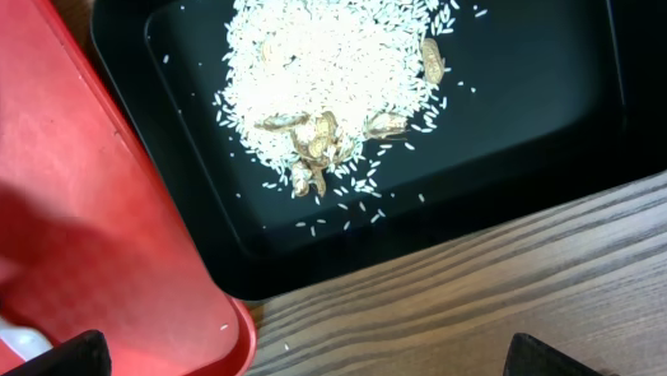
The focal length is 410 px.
* **fingertip advance needed to reach the red tray at 51,221 (centimetres):** 17.7
* **L/R of the red tray at 51,221 w.r.t. gripper:** left
